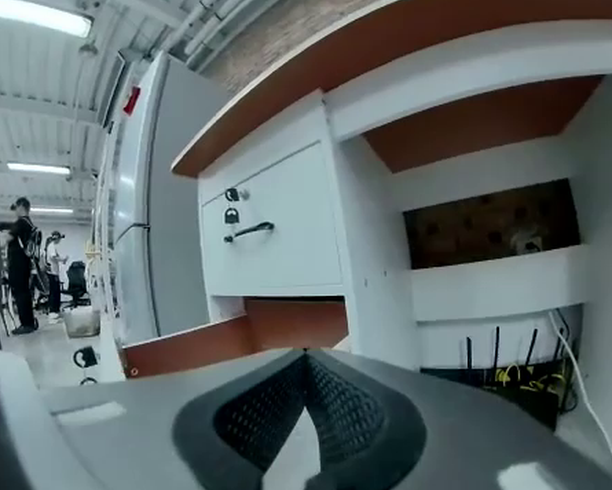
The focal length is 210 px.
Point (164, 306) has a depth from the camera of 23.3 inches.
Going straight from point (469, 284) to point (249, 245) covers 21.1 inches.
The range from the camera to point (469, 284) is 17.6 inches.
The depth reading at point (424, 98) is 6.9 inches.
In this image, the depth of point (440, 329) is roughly 21.1 inches.
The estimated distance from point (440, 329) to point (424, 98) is 24.3 inches.
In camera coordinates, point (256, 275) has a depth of 12.0 inches.
